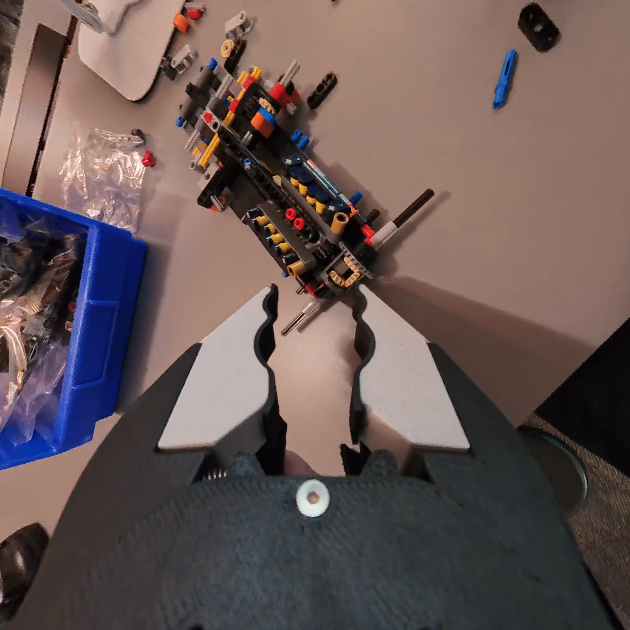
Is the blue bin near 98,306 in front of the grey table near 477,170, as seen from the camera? Nope
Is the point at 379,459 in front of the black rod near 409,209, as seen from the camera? Yep
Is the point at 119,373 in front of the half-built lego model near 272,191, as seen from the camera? Nope
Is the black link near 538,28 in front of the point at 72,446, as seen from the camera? Yep
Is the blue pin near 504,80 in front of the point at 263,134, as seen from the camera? Yep
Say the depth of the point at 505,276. 13 cm from the camera.
